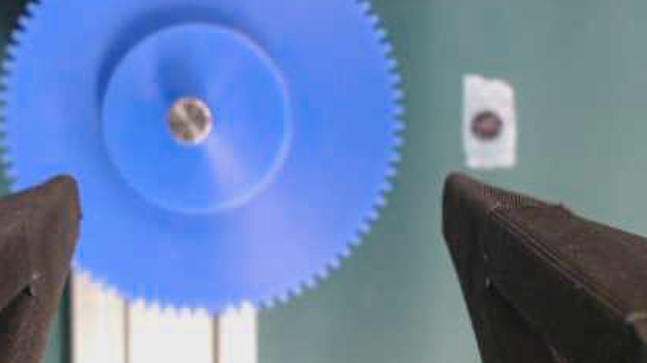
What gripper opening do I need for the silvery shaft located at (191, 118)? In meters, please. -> 0.012 m.
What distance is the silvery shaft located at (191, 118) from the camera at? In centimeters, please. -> 28.0 cm.
